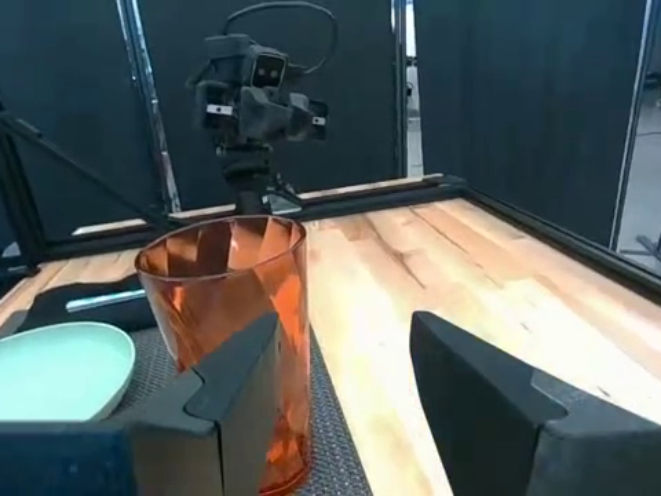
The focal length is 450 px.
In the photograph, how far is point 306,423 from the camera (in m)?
0.272

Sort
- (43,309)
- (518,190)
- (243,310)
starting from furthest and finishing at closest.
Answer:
(518,190) → (43,309) → (243,310)

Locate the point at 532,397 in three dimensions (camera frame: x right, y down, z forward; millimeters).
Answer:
(29, 22, 67)

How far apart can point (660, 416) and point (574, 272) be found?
0.731 feet

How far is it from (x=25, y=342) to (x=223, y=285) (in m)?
0.335

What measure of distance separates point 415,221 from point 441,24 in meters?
1.110

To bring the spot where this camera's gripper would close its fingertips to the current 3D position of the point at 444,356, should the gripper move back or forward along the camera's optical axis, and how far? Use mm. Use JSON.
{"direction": "back", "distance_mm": 22}

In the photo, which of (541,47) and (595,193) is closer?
(541,47)

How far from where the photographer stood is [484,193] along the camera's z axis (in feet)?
2.530

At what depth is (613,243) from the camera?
2.023 metres

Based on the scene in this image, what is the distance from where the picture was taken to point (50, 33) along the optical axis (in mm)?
1266

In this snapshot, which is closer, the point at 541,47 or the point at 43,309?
the point at 43,309

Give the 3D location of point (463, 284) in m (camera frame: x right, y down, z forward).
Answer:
(0.146, 0.040, 0.507)

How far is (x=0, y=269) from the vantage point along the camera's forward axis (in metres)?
0.684

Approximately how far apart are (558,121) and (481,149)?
319 mm

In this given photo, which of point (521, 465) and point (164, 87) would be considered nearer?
point (521, 465)

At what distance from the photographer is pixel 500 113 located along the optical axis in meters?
1.684

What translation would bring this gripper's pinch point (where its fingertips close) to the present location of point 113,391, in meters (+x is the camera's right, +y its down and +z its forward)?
(-0.173, 0.093, 0.228)

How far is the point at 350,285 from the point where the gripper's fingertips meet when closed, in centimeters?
42.0

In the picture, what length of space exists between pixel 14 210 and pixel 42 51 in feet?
2.925

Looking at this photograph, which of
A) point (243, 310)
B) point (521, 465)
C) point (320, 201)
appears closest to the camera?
point (521, 465)

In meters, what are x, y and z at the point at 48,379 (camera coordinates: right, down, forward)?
(-0.255, 0.119, 0.385)

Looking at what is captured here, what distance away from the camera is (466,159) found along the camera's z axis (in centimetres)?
171.7

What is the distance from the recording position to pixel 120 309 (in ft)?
1.612

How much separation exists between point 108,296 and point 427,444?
0.396m

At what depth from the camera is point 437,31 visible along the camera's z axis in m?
1.542

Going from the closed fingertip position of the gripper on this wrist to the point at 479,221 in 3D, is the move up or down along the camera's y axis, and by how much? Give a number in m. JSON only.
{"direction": "up", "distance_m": 0.060}
